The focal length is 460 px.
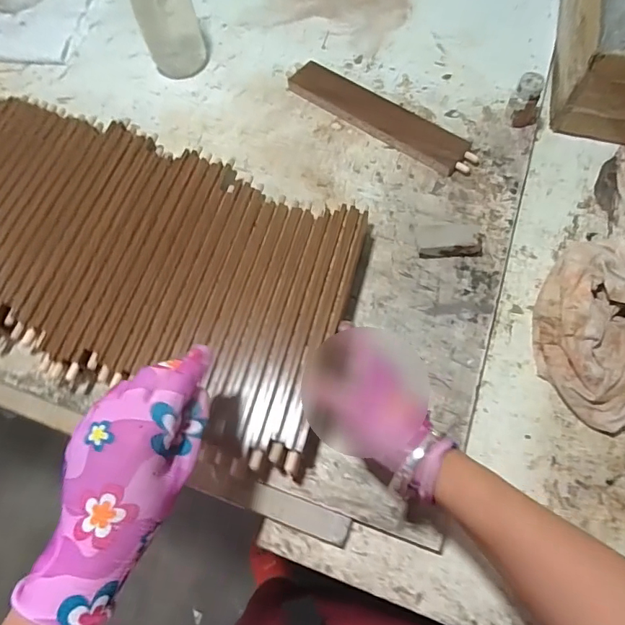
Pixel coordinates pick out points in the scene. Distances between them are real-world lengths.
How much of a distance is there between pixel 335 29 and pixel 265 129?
0.21 m

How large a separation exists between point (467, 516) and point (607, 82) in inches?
20.08

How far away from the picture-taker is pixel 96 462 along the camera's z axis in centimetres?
28.2

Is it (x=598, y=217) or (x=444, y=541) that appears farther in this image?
(x=598, y=217)

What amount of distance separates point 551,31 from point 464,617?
74.8cm

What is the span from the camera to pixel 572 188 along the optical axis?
0.57 meters

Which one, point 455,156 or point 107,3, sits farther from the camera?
point 107,3

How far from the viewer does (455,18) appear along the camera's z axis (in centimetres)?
68.5

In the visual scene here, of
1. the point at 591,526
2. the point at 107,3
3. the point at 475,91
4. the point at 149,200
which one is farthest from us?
the point at 107,3

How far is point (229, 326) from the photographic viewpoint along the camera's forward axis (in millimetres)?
448

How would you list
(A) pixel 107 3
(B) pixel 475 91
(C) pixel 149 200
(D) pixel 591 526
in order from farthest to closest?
(A) pixel 107 3 → (B) pixel 475 91 → (C) pixel 149 200 → (D) pixel 591 526

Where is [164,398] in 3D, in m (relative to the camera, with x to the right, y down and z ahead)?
(-0.096, 0.056, 0.298)

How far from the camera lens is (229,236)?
1.614 ft

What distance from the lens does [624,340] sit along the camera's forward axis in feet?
1.48

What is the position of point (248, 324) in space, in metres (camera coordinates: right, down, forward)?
(-0.062, 0.012, 0.447)

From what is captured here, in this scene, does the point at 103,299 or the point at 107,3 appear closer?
the point at 103,299

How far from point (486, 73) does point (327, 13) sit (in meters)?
0.26

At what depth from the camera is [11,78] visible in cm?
67.3

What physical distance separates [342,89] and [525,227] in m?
0.31

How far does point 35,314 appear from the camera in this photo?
1.529ft

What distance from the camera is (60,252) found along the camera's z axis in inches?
19.34

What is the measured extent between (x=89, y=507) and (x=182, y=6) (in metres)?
0.60

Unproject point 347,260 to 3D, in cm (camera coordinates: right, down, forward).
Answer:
(3.6, -5.4, 47.2)
